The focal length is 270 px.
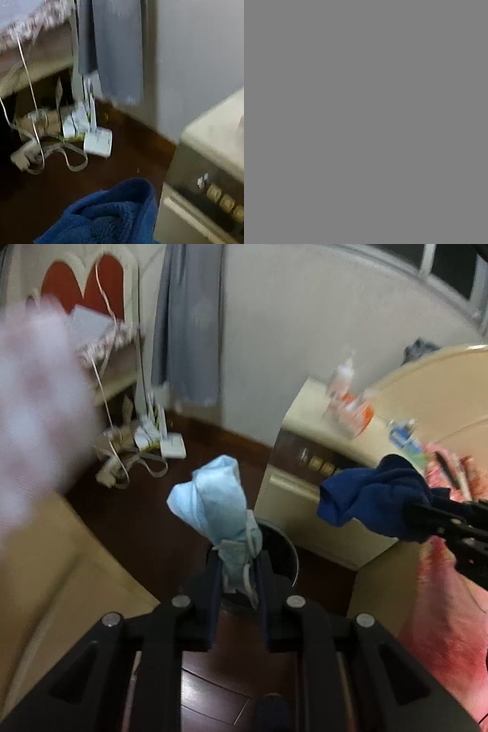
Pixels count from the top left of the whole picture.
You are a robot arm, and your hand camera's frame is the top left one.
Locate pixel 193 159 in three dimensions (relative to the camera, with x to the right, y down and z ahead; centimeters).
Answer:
(14.0, 6.8, 49.9)

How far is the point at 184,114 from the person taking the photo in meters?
0.926

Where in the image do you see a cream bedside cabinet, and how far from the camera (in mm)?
(235, 241), 449 mm

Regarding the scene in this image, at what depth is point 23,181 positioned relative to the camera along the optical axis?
3.179 feet

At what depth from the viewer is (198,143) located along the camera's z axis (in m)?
0.488

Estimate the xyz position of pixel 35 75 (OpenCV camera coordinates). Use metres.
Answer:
(-0.356, -0.209, 1.062)

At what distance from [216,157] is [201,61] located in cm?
40.7

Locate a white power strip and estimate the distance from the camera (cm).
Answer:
[98, 143], 108.7 cm

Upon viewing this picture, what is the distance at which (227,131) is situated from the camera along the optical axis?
0.508m

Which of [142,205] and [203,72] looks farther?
[203,72]

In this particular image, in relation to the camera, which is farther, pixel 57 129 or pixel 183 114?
pixel 57 129

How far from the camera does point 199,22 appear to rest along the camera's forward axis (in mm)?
715

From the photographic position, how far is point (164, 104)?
38.65 inches

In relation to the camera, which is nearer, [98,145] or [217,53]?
[217,53]

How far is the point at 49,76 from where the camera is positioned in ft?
3.948

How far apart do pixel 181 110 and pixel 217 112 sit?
14.60 inches

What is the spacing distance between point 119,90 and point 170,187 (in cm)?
37.2

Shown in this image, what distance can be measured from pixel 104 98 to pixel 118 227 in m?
1.165

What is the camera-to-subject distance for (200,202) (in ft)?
1.644
